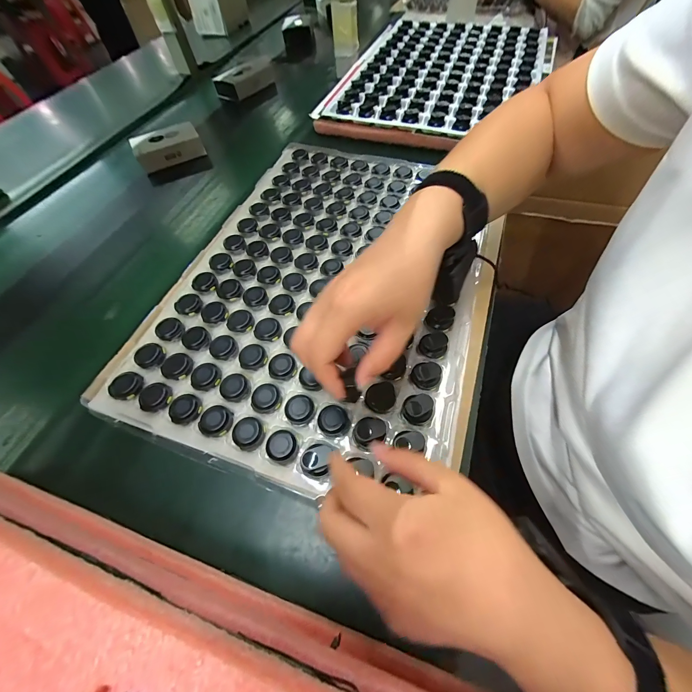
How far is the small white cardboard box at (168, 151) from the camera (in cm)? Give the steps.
Edge pixels: (135, 158), (199, 136)
Real size ≈ 13.2 cm
Apparent size = √((199 - 135)² + (158 - 136)²) = 68 px
Focal length ≈ 300 px
Distance = focal length · real size / apparent size = 300 · 13.2 / 68 = 58.2 cm
